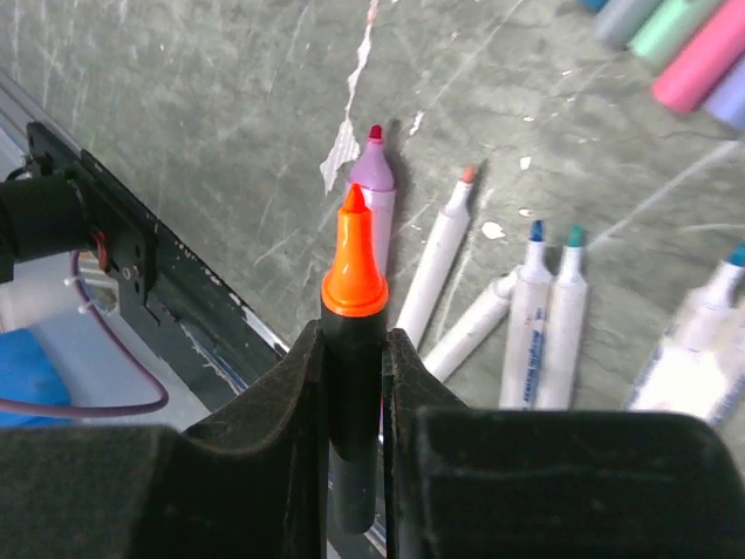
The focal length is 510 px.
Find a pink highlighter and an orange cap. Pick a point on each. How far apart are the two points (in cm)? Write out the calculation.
Pink highlighter: pixel (731, 43), depth ≈ 12.7 cm
Orange cap: pixel (355, 286), depth ≈ 11.5 cm
Gap in the image plane ≈ 11.2 cm
Depth gap = 12.7 - 11.5 = 1.2 cm
Distance = √(gap in the image plane² + depth gap²) = √(11.2² + 1.2²) = 11.3 cm
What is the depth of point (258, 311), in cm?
31.4
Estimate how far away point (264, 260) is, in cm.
29.6
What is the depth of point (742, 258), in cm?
14.1
